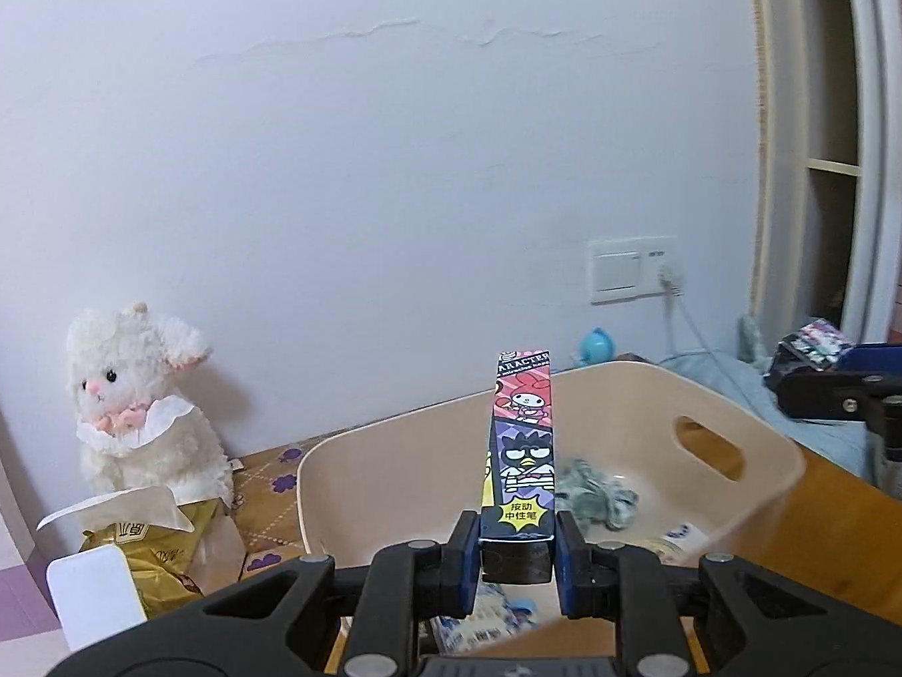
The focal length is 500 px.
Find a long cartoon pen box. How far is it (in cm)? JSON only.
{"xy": [518, 478], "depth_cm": 15.3}
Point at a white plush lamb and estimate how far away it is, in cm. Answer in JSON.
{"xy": [141, 432], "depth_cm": 34.1}
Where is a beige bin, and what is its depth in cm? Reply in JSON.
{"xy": [392, 481], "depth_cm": 35.1}
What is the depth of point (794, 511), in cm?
40.9
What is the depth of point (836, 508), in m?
0.404
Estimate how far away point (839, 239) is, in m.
0.893
